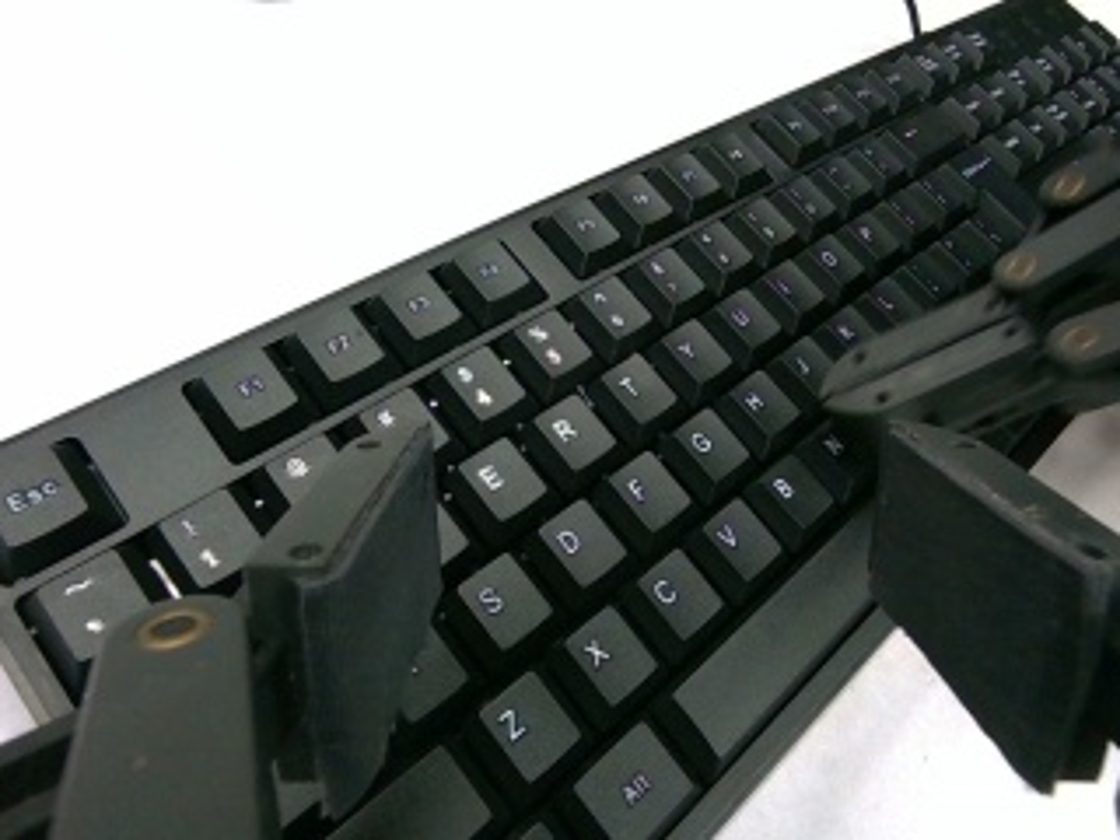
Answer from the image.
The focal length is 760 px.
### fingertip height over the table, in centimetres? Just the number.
5.8

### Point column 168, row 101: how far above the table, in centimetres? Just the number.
0.0

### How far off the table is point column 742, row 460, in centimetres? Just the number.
2.1

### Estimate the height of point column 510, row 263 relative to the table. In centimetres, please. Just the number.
2.3

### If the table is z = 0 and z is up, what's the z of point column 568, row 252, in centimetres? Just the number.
2.1

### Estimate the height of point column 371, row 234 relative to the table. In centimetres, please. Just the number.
0.0

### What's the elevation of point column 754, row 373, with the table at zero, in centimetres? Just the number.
2.1

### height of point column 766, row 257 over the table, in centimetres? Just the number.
2.1

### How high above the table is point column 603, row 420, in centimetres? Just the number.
1.7

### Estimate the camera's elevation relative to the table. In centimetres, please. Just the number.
15.4

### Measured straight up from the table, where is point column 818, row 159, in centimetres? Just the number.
1.9

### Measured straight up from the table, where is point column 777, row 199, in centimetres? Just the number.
2.2

